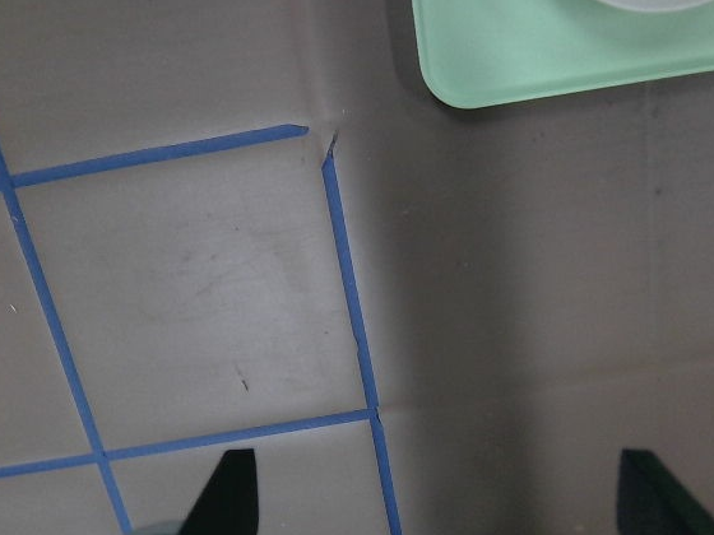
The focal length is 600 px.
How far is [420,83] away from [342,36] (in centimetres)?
6.3

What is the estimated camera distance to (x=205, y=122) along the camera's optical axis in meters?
0.439

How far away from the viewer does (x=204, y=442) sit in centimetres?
51.6

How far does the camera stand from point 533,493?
528mm

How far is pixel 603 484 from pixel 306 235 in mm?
347

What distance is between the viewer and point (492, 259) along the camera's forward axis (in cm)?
46.5

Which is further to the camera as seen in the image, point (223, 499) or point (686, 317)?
point (686, 317)

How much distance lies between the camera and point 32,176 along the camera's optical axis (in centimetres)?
45.2

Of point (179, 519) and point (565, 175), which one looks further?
point (179, 519)

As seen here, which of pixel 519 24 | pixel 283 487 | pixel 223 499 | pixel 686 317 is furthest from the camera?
pixel 283 487

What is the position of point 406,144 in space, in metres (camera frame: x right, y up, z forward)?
(0.036, 0.091, 0.440)

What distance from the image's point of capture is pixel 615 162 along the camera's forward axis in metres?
0.442

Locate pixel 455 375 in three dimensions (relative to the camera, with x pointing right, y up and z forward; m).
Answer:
(0.083, -0.090, 0.495)

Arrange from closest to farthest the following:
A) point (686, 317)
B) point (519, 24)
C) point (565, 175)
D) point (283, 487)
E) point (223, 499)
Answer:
point (223, 499) → point (519, 24) → point (565, 175) → point (686, 317) → point (283, 487)

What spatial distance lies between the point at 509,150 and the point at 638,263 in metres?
0.140

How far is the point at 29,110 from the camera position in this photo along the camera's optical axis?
438 millimetres

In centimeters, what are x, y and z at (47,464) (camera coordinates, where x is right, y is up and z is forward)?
(-26.8, -17.1, 52.6)

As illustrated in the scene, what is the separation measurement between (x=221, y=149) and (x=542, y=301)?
27.6cm

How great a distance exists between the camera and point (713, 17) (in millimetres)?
410

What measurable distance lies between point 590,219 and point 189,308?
323 mm

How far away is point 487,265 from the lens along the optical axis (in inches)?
18.38

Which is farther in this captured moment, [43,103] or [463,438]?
[463,438]

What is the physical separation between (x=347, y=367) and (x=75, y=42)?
0.312 metres
